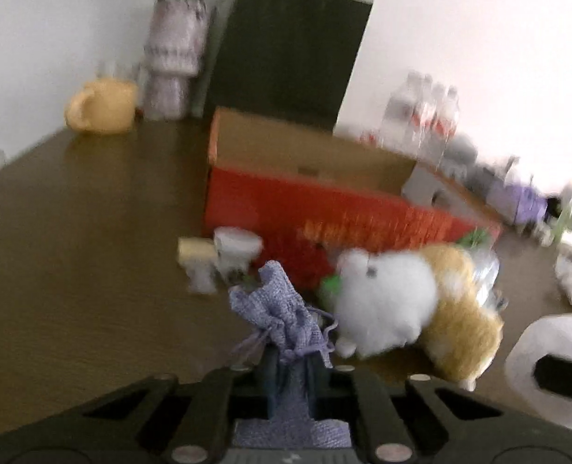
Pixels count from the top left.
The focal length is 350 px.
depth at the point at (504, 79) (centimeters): 72.2
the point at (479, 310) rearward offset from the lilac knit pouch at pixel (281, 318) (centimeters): 5.5
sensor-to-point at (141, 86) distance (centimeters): 64.4
